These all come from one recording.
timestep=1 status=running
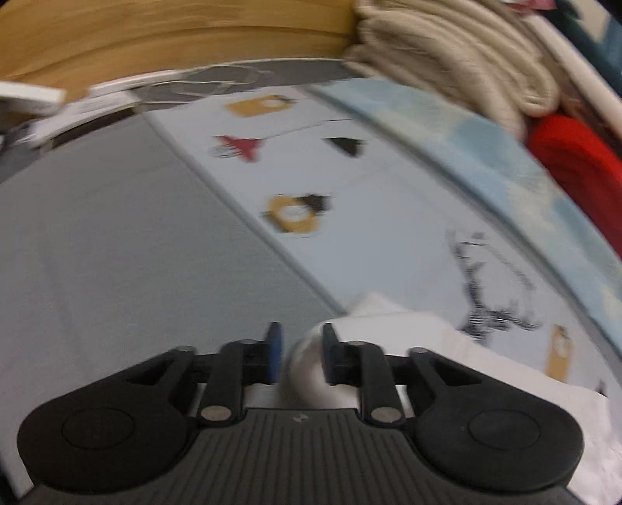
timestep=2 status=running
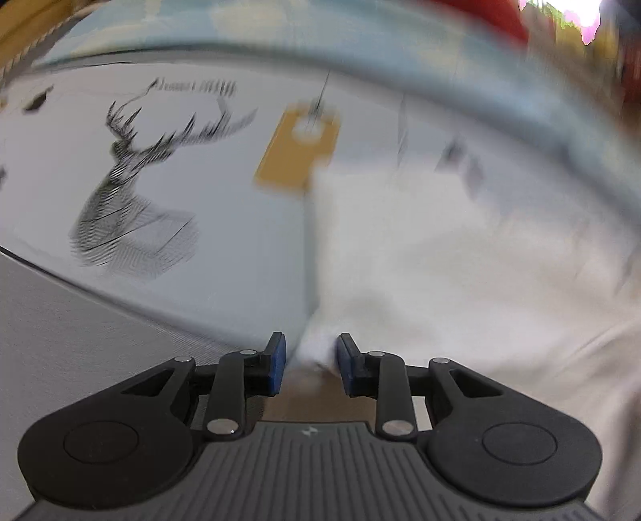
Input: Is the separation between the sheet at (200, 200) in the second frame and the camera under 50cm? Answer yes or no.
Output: Yes
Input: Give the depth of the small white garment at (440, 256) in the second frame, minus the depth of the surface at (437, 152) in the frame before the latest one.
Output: -25.4cm
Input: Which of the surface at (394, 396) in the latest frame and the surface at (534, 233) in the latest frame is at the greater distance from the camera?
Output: The surface at (534, 233) in the latest frame
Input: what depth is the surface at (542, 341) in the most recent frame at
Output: Around 18.9cm
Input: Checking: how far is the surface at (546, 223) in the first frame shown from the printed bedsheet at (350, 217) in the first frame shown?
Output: Around 44.2cm
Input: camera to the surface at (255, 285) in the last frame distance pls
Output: Around 20.4cm
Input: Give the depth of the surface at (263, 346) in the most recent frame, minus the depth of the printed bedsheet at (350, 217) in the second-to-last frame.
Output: -13.8cm
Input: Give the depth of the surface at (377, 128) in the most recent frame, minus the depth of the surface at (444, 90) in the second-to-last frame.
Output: -25.6cm
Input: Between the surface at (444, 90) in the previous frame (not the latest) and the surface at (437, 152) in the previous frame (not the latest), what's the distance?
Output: Around 24.1cm
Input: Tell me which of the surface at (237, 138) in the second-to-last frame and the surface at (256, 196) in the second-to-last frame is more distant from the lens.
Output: The surface at (237, 138) in the second-to-last frame
